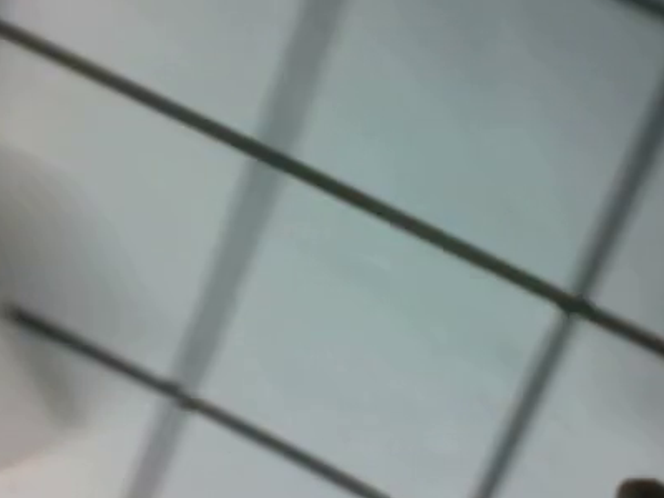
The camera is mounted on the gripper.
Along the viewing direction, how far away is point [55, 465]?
~20.7 cm
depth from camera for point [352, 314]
~19.1 cm
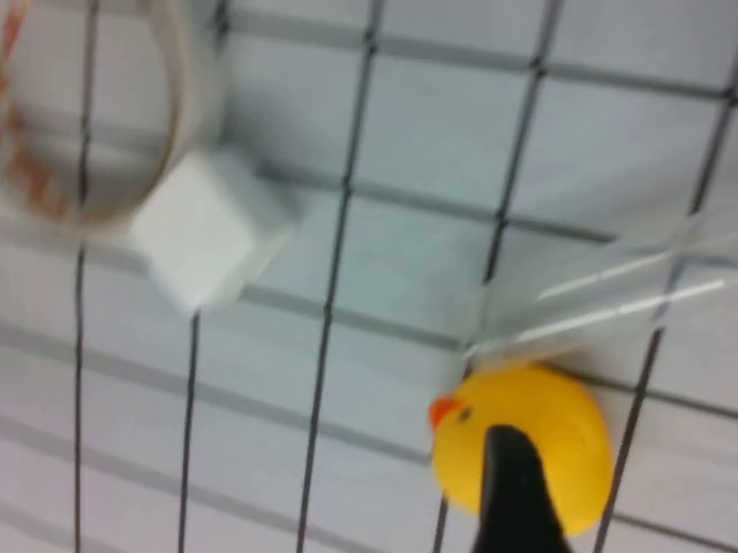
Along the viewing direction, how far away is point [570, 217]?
~21.9 cm
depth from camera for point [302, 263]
~25.7 cm
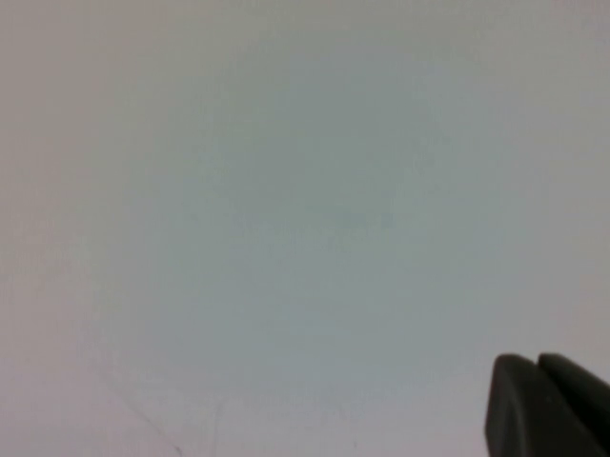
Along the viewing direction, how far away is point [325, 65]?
~48.0 cm
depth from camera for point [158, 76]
~48.7 cm
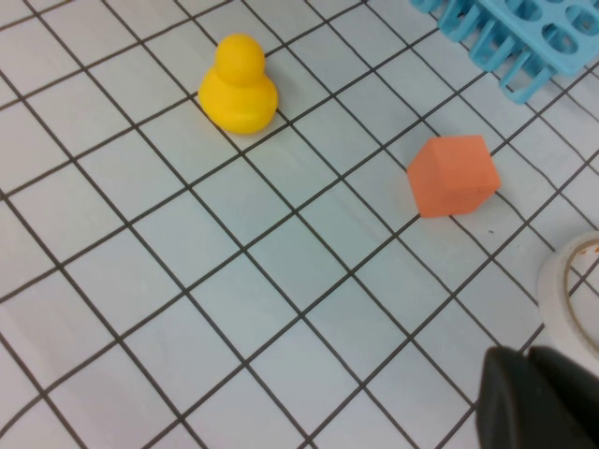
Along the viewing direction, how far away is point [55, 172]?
~31.8 cm
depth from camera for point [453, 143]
~33.9 cm
